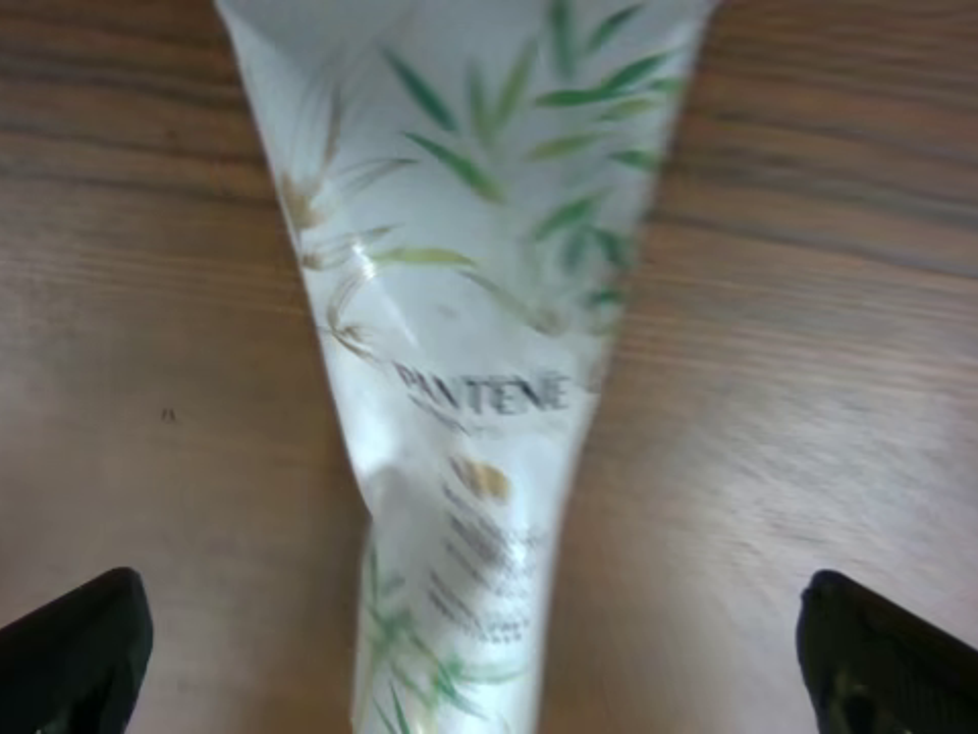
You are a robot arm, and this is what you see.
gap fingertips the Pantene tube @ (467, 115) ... 8 centimeters.
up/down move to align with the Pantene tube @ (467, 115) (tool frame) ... 6 centimeters up.
